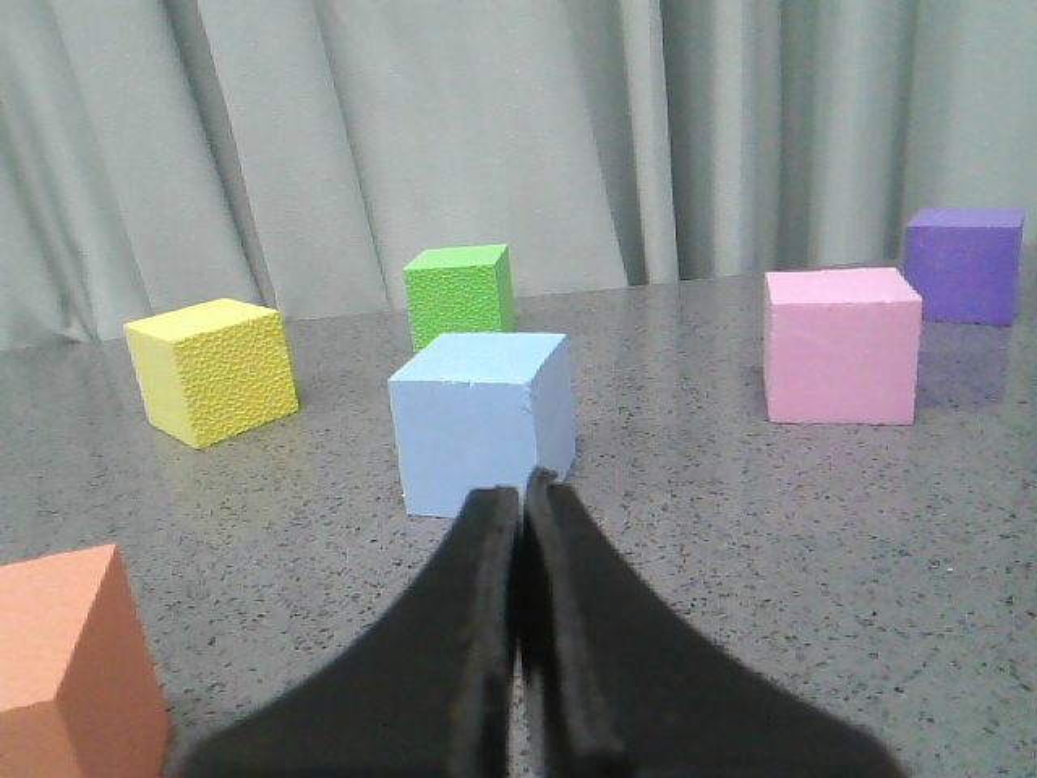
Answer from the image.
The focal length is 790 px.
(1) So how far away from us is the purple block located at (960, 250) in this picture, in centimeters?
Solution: 47.6
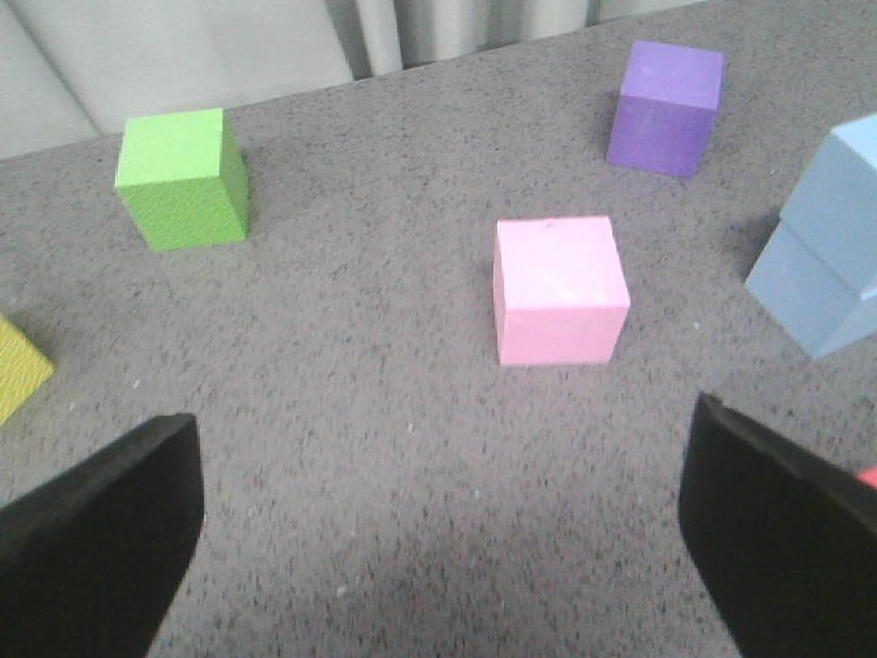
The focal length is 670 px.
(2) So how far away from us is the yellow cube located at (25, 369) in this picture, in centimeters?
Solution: 36.8
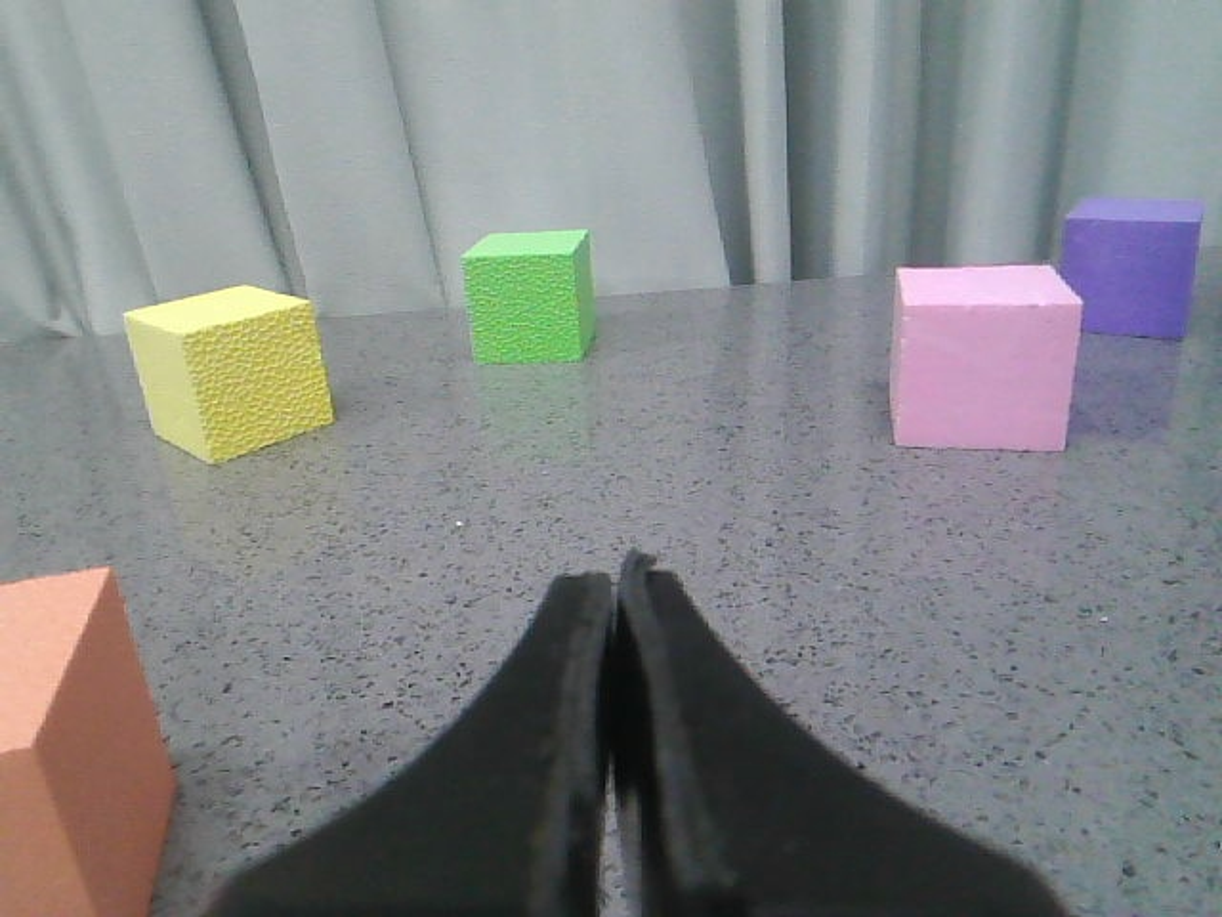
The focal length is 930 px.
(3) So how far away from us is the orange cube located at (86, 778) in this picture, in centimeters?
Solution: 17.3
